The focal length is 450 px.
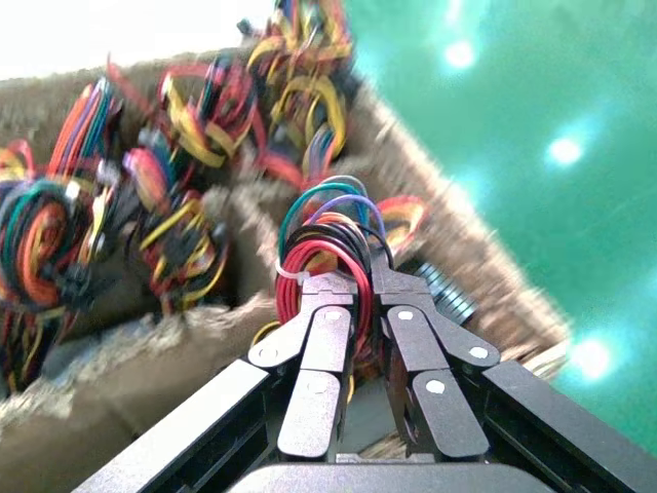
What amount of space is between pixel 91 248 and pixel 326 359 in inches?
5.60

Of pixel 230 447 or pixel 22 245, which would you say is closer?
pixel 230 447

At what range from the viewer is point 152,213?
20.3 centimetres

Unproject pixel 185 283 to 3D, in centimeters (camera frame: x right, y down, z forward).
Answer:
(-7.4, 1.9, 23.2)

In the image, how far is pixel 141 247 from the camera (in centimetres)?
21.0

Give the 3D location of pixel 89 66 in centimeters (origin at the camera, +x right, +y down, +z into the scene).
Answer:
(-13.5, -10.2, 25.3)

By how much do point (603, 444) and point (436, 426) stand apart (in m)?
0.03

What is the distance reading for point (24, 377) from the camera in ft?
0.81

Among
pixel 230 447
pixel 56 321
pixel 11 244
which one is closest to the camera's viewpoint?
pixel 230 447

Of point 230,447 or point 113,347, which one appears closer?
point 230,447

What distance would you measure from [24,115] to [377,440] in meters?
0.28

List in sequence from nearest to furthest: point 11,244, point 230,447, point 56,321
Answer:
point 230,447
point 11,244
point 56,321

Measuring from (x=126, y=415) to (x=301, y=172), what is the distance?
164 millimetres

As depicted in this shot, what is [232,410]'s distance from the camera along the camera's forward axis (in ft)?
0.27

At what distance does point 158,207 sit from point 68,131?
3.13 inches

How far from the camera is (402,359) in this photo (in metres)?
0.10

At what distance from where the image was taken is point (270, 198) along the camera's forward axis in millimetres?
255

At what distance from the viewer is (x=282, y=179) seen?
262 mm

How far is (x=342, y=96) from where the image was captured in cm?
27.5

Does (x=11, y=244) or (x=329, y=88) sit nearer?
(x=11, y=244)

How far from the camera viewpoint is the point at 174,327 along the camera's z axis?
0.677 feet

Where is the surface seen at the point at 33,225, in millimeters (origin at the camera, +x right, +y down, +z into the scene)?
(-109, -8, 164)

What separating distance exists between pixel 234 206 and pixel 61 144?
0.10 m
